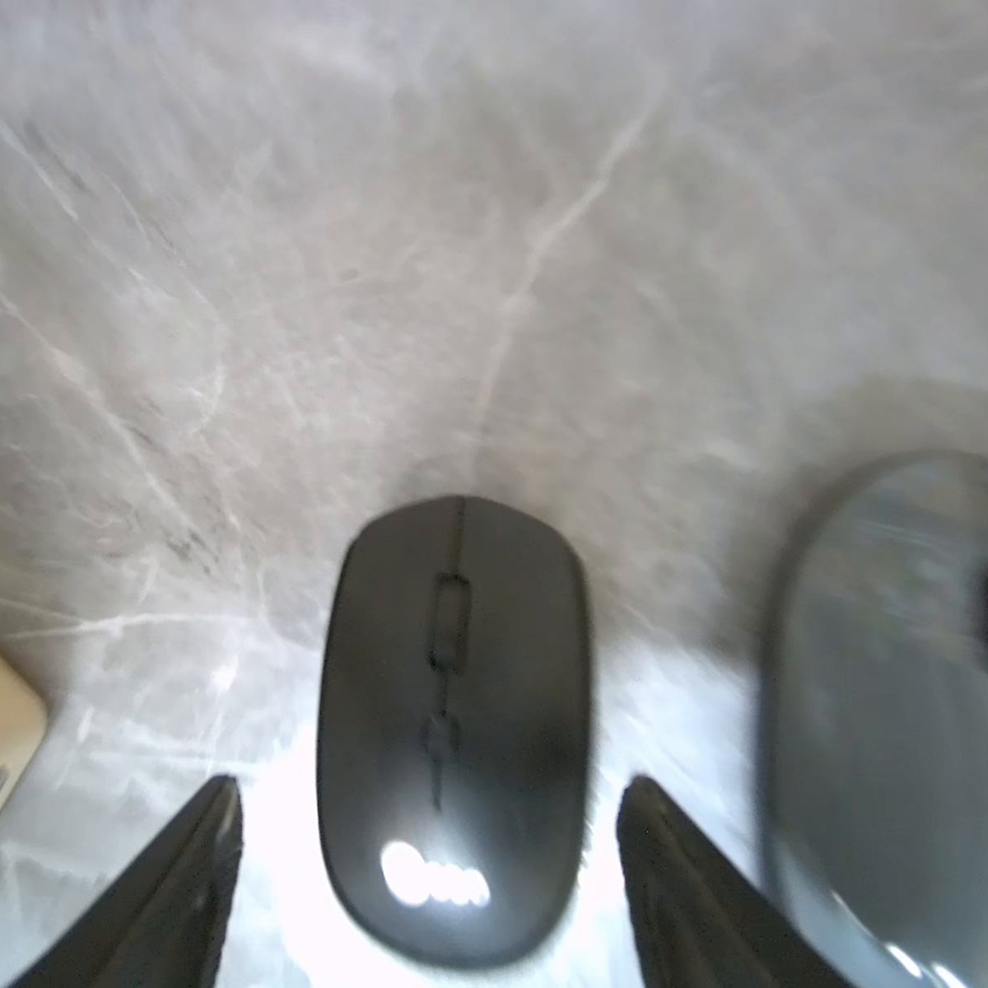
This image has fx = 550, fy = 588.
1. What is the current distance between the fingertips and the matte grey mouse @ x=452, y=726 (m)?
Distance is 0.016 m.
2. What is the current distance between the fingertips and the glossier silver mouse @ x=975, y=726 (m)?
Distance is 0.088 m.
